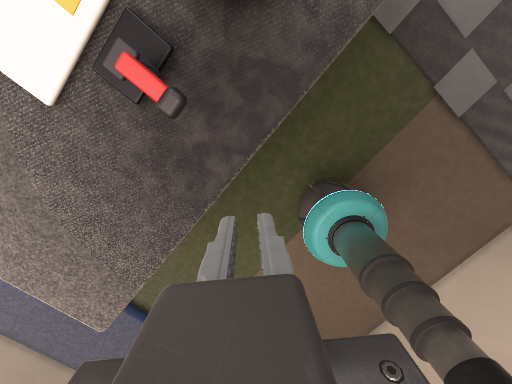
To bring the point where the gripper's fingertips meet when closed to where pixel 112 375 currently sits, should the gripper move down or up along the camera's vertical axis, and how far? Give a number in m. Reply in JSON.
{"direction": "down", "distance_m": 0.018}

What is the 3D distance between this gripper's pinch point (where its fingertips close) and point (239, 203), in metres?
1.099

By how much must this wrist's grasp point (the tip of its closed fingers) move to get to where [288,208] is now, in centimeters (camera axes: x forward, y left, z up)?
(110.7, -19.9, -7.2)

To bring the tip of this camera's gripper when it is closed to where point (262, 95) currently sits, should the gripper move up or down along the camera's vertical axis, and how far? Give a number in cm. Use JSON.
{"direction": "up", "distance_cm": 21.9}

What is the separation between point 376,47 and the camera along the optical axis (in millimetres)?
1030

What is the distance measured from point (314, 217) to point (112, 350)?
170.5 cm

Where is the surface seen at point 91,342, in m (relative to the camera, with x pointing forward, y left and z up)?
(1.476, 1.127, -1.031)

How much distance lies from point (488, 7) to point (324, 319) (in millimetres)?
1915

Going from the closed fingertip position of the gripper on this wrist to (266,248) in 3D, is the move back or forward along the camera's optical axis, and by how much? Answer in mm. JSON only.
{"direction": "back", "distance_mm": 50}

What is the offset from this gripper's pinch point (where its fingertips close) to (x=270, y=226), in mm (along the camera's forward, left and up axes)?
(-25, -16, 2)

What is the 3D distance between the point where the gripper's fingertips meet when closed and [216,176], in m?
0.331

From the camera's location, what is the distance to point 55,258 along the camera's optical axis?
541mm

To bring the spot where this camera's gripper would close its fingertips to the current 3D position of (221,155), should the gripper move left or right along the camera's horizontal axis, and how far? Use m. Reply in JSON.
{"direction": "left", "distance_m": 0.068}

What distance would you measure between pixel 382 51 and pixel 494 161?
0.904 metres

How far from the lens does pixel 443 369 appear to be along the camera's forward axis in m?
0.403

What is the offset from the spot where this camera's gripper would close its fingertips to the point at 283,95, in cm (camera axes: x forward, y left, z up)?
(26.7, -6.2, 21.9)

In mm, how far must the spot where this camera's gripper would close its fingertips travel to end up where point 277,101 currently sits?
345

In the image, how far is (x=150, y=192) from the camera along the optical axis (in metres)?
0.492

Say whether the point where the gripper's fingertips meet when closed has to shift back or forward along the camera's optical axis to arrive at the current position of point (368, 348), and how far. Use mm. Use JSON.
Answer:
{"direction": "back", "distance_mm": 114}

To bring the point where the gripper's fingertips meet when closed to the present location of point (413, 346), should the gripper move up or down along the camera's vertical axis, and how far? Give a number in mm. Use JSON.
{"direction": "down", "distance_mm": 307}
